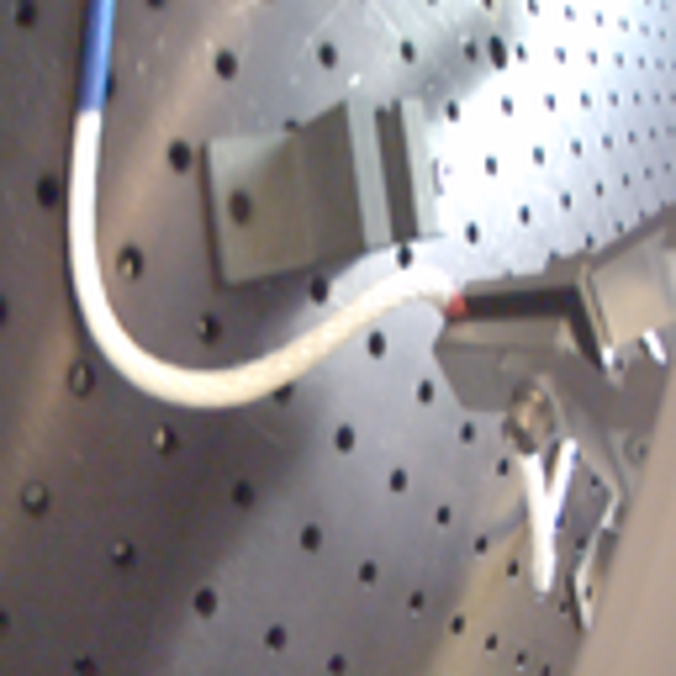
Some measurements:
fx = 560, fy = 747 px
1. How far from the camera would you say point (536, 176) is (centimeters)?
22.0 cm.
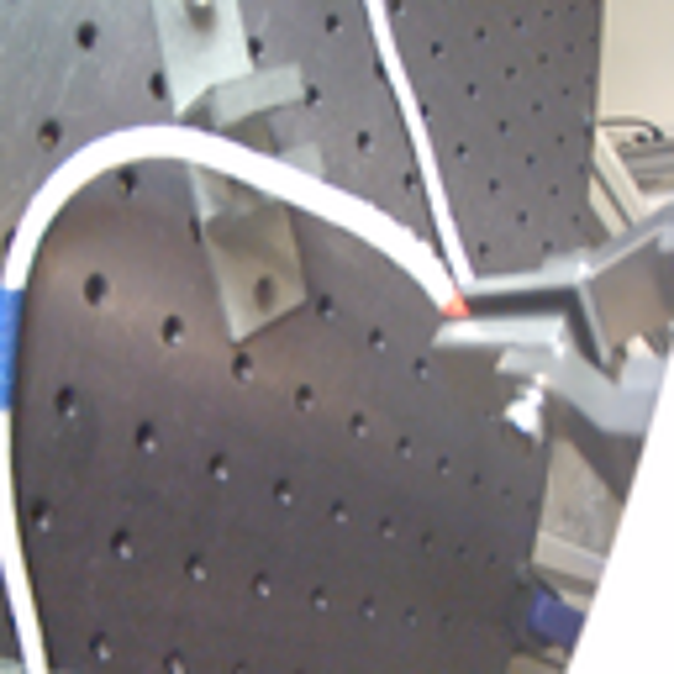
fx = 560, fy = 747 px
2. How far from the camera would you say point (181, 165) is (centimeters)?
15.4 cm.
